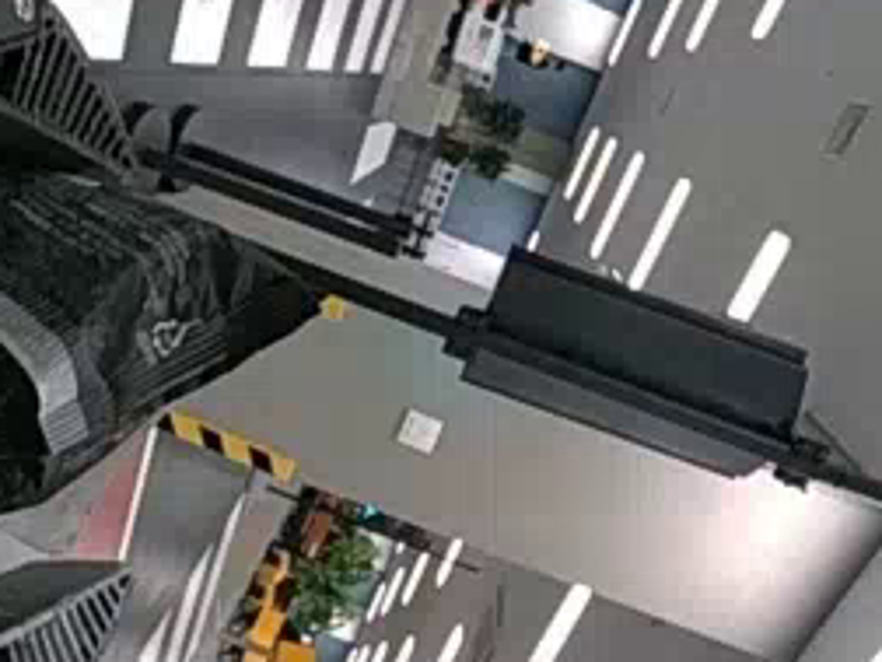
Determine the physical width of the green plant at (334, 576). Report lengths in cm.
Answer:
Close to 73.6 centimeters.
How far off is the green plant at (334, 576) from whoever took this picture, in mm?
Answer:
About 8364 millimeters from the camera.
